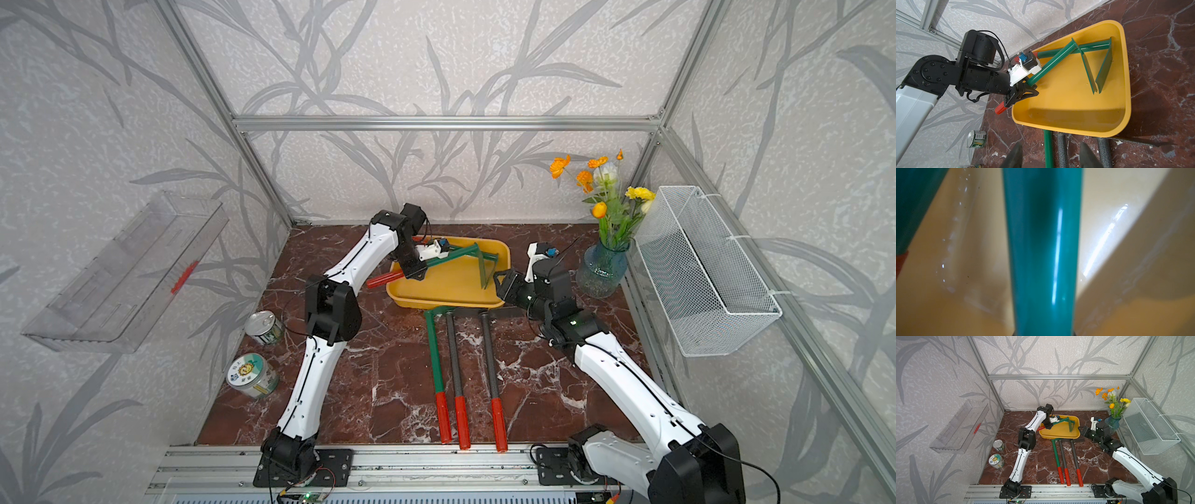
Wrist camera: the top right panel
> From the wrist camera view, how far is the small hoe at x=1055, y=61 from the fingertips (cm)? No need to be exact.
26
